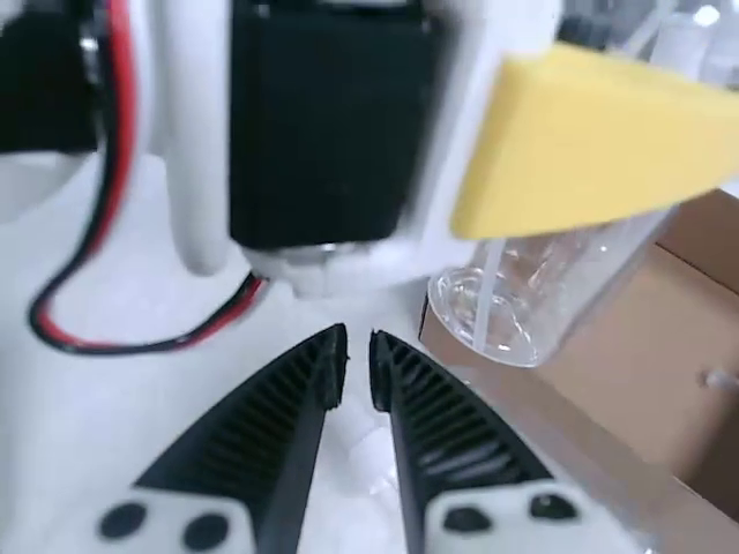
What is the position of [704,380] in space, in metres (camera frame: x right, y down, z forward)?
(0.165, 0.052, 0.266)

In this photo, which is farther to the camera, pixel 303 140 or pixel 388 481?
pixel 388 481

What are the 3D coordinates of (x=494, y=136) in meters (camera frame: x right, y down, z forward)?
(0.014, -0.018, 0.065)

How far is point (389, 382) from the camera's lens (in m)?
0.118

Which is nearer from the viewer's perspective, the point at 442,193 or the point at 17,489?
the point at 442,193

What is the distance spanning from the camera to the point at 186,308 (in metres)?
0.275

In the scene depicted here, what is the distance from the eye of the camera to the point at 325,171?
0.210 ft

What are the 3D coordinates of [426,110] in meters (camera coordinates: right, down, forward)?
(0.006, -0.021, 0.065)

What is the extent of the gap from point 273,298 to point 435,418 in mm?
194

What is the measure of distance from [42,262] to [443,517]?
289mm

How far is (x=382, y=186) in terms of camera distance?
68 mm

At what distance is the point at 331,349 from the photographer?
0.412 ft

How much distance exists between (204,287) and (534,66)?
9.88 inches

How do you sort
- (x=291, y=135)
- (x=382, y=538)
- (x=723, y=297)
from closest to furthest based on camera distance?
(x=291, y=135) < (x=382, y=538) < (x=723, y=297)

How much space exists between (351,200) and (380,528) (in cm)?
18.8

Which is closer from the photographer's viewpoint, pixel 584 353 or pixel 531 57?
pixel 531 57

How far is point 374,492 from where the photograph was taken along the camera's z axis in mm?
225

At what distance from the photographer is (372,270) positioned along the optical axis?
2.90 inches

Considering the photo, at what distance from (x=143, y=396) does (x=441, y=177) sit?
0.223m

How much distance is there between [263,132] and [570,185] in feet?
0.141

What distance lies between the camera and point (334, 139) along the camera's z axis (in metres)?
0.062

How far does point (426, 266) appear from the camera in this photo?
0.251ft

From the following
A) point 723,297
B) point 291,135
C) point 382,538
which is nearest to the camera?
point 291,135
